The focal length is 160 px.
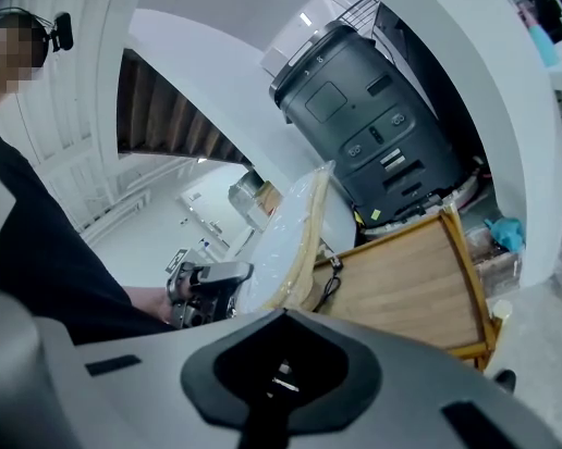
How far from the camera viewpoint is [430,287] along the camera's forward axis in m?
0.205

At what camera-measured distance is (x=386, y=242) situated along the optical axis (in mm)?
370

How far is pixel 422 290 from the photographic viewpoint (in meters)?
0.215

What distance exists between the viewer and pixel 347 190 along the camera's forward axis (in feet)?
2.788

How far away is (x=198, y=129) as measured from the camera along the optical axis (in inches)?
76.98

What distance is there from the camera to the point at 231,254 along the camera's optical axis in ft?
1.416

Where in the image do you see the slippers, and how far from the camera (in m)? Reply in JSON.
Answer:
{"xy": [286, 236], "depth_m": 0.213}

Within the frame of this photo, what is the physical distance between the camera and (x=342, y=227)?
0.950 metres

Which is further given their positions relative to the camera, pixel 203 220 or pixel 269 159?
pixel 203 220

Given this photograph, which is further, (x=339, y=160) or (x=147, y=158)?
(x=147, y=158)

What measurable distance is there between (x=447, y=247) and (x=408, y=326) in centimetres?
16.7

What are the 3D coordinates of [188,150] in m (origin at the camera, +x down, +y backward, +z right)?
(-1.062, -2.124, -1.325)

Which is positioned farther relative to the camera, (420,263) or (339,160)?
(339,160)

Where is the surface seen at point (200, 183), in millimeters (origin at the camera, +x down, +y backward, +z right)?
(-818, -3072, -1579)

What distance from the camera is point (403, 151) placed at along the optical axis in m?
0.590

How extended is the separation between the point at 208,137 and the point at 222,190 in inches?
49.24

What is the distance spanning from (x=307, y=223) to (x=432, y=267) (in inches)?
10.13

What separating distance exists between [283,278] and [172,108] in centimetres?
256.1
